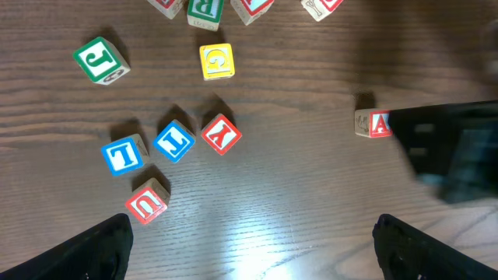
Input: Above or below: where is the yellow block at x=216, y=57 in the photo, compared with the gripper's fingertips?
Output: Above
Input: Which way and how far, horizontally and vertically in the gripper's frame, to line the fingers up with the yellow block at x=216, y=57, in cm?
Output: Left 3.2 cm, up 3.7 cm
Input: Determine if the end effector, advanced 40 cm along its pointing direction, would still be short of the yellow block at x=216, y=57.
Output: No
